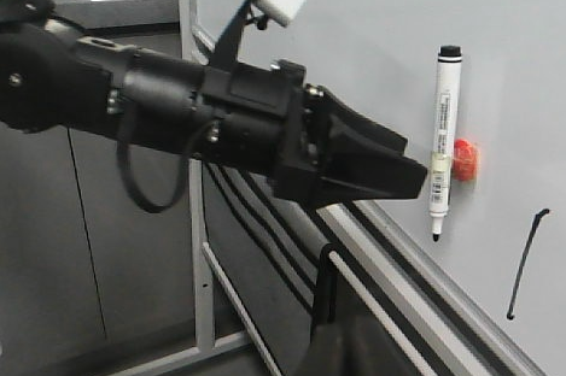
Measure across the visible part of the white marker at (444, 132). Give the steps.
Real size ≈ 14.6 cm
Edge pixels: (437, 240), (450, 45)
Size in pixels = √((450 − 437)² + (240 − 45)²) = 195 px
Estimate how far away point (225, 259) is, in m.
0.984
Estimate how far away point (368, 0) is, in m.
0.468
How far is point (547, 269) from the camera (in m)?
0.363
